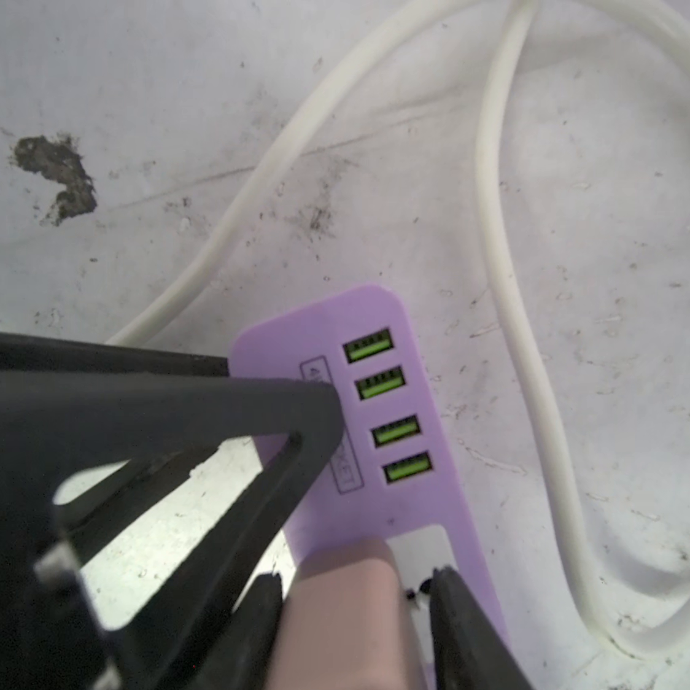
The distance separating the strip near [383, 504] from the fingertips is 0.021 m.
